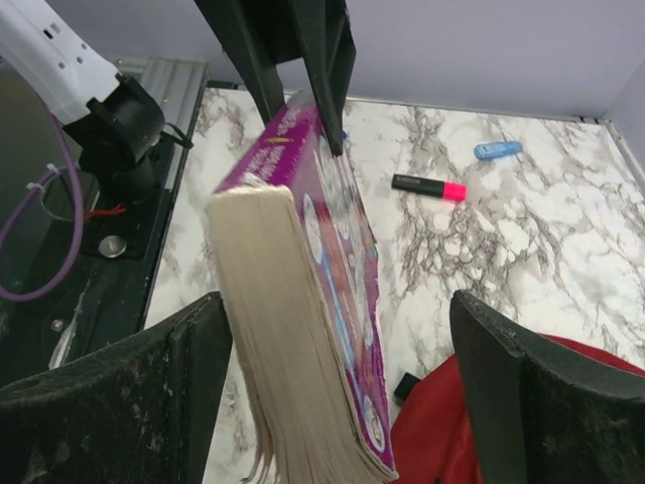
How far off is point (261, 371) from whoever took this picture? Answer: Approximately 14.1 cm.
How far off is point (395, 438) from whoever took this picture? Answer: Approximately 40.3 cm.
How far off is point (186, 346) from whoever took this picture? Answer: Approximately 11.0 cm.
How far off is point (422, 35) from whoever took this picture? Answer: Approximately 69.2 cm.
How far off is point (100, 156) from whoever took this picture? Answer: Approximately 47.3 cm.
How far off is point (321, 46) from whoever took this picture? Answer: Approximately 21.4 cm.
